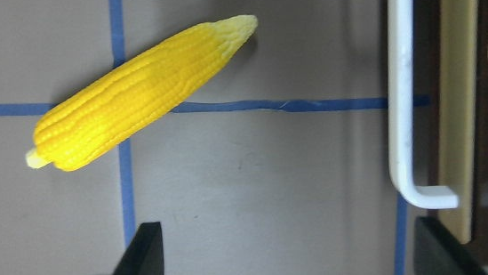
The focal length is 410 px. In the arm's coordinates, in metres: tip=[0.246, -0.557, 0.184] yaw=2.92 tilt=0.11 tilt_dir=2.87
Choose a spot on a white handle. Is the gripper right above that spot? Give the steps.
White handle: pixel (399, 148)
Spot straight below the gripper: (245, 122)
Error right in the picture ≈ 0.071 m
Error up in the picture ≈ 0.014 m (as if seen from straight overhead; perspective puts the point's pixel below the landing spot)
Picture right, in the arm's axes = (cos(yaw), sin(yaw)) = (cos(2.92), sin(2.92)) = (-0.976, 0.220)
Picture up, in the arm's axes = (-sin(yaw), cos(yaw)) = (-0.220, -0.976)
Move = error right × picture right + error up × picture up = 0.071 × (-0.976, 0.220) + 0.014 × (-0.220, -0.976) = (-0.072, 0.002) m
Goal = tip + move = (0.246, -0.557) + (-0.072, 0.002) = (0.174, -0.555) m
Distance to move = √((-0.072)² + 0.002²) = 0.072 m
Lined up (within 0.02 m)? 0.072 ≥ 0.02, so no
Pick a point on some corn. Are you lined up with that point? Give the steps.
Corn: pixel (82, 128)
Spot straight below the gripper: (245, 122)
Error right in the picture ≈ -0.118 m
Error up in the picture ≈ 0.012 m
Picture right, in the arm's axes = (cos(yaw), sin(yaw)) = (cos(2.92), sin(2.92)) = (-0.976, 0.220)
Picture up, in the arm's axes = (-sin(yaw), cos(yaw)) = (-0.220, -0.976)
Move = error right × picture right + error up × picture up = -0.118 × (-0.976, 0.220) + 0.012 × (-0.220, -0.976) = (0.113, -0.038) m
Goal = tip + move = (0.246, -0.557) + (0.113, -0.038) = (0.359, -0.595) m
Distance to move = √(0.113² + (-0.038)²) = 0.119 m
Lined up (within 0.02 m)? 0.119 ≥ 0.02, so no
